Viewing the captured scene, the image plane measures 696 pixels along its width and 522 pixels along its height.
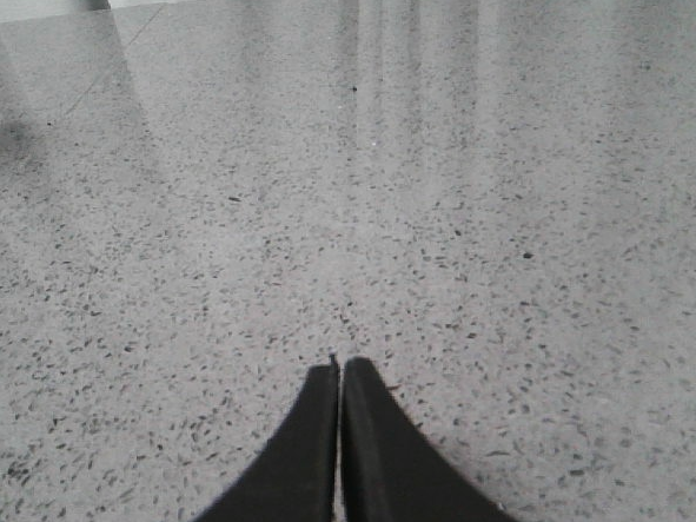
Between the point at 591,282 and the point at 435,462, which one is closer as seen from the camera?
the point at 435,462

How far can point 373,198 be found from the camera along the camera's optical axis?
245 millimetres

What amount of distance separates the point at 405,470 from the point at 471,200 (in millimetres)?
175

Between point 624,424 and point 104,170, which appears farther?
point 104,170

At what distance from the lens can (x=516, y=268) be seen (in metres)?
0.201

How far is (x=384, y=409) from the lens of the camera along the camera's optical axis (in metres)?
0.093

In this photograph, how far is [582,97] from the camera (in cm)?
29.8

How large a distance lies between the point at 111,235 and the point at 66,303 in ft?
0.138

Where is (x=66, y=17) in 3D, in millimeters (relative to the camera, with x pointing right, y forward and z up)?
(-269, 549, 233)

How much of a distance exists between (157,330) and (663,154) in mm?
216

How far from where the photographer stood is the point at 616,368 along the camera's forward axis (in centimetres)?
16.4

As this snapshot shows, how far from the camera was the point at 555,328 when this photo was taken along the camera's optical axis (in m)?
0.178

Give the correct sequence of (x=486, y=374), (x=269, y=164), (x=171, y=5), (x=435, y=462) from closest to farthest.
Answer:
(x=435, y=462) → (x=486, y=374) → (x=269, y=164) → (x=171, y=5)

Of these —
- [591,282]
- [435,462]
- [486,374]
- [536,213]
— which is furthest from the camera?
[536,213]

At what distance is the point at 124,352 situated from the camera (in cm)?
18.9

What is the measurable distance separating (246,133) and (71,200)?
0.307 feet

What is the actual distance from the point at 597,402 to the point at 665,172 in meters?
0.126

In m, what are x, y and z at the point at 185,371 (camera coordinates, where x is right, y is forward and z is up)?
(-0.051, 0.180, -0.034)

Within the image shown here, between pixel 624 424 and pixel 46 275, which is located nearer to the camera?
pixel 624 424

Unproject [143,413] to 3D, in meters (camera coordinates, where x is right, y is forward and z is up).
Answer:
(-0.060, 0.169, -0.044)

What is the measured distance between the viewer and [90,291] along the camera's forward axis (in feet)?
0.713

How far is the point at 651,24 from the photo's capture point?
1.202 feet

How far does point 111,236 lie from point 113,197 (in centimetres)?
3.4
